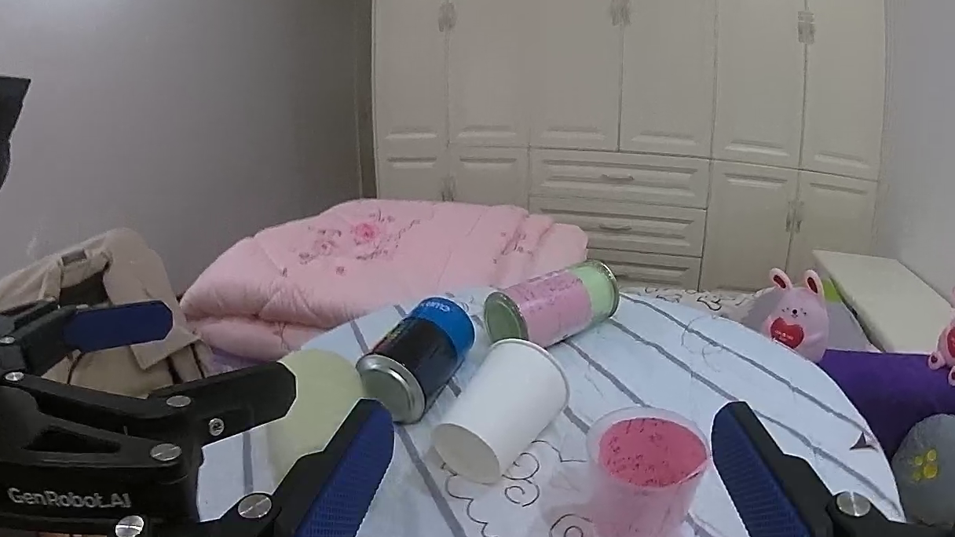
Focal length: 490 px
Q: The pink plastic cup at (648, 457) is how far from the dark can at (404, 372) (cm)? Don't use digits.
A: Eighteen centimetres.
Q: ok so the dark can and the pink plastic cup at (648, 457), which one is further away from the camera in this shot
A: The dark can.
Q: width of the white cup at (517, 389) (cm)? Don't use digits.
A: Six centimetres.
